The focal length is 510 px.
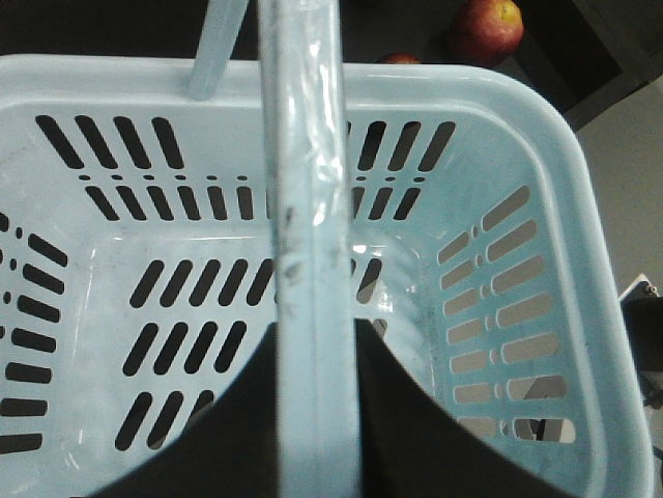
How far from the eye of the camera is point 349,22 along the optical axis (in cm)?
55.9

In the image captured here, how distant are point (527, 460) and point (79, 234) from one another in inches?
10.40

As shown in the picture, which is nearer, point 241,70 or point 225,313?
point 241,70

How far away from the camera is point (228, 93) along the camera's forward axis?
213 millimetres

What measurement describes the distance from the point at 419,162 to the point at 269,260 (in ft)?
0.41

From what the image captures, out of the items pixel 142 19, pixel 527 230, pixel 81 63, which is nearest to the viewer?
pixel 81 63

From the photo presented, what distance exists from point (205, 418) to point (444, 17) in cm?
64.0

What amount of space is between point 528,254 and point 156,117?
0.18 m

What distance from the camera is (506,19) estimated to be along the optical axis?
0.56m

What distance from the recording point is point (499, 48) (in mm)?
574

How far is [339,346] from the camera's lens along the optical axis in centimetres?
8.5

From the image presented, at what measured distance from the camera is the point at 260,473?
2.43 inches

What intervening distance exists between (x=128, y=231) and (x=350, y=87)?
7.10 inches

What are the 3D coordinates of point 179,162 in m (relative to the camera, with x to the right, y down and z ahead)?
(-0.074, -0.034, 0.273)

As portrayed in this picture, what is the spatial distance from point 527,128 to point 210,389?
0.731 feet

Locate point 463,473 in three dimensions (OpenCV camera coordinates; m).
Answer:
(0.018, 0.030, 0.062)

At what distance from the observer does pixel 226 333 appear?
0.32m

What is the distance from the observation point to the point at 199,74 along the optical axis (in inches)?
7.87

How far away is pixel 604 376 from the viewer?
0.19 m

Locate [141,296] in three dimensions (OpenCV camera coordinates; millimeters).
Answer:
(-109, 42, 317)

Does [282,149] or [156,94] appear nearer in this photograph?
[282,149]

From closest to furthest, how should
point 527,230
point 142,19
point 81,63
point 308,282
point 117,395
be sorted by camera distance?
point 308,282, point 81,63, point 527,230, point 117,395, point 142,19

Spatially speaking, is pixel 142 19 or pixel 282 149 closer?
pixel 282 149
